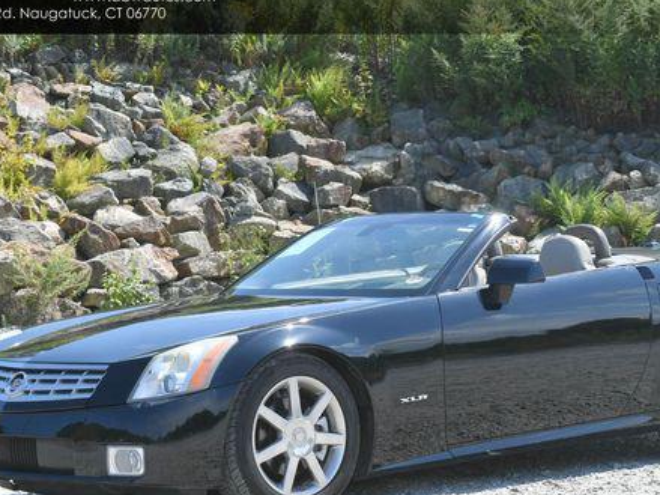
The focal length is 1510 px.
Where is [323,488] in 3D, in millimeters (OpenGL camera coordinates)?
(-26, -1028, -6436)

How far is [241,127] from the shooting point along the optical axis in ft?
60.9

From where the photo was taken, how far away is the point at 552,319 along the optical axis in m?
7.27

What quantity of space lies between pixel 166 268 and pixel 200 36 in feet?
19.8

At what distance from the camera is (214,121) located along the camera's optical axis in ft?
61.8

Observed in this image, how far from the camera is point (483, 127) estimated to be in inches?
776

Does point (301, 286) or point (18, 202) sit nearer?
point (301, 286)

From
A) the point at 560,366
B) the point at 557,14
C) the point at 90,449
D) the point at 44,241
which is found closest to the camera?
the point at 90,449

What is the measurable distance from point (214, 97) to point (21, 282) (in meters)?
5.85

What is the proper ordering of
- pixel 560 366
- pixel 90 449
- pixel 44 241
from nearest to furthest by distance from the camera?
pixel 90 449, pixel 560 366, pixel 44 241

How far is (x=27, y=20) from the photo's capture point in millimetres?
19659

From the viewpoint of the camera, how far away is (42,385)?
20.9ft

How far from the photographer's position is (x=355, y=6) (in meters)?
21.1

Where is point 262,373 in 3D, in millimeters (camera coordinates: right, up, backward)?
(-282, -527, -6301)

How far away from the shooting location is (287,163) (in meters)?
18.1

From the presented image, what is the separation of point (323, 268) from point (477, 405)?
3.70 feet

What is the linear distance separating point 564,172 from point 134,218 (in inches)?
225

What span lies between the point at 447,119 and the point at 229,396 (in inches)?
551

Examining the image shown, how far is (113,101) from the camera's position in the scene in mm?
18545

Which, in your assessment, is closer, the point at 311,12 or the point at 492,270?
the point at 492,270

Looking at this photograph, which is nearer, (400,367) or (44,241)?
(400,367)

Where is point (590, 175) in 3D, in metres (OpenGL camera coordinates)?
(3.23, 0.90, -18.66)

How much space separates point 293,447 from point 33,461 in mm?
1075
